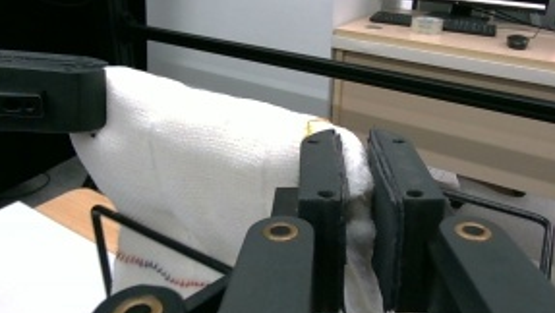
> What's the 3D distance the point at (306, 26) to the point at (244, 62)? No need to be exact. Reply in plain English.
The segment joining the point at (306, 26) and the point at (244, 62) has a length of 31 centimetres.
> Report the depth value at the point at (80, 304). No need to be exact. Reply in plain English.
From the viewpoint of this photo, the point at (80, 304) is 50 centimetres away.
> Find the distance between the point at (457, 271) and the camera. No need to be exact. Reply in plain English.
The point at (457, 271) appears at a camera distance of 6 centimetres.
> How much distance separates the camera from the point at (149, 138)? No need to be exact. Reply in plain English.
Seen from the camera, the point at (149, 138) lies at a depth of 16 centimetres.
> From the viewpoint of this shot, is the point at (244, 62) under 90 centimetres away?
nope
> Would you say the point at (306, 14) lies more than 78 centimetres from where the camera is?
yep
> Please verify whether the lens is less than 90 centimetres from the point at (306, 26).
nope
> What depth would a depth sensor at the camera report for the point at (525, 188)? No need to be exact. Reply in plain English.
The picture puts the point at (525, 188) at a depth of 125 centimetres.
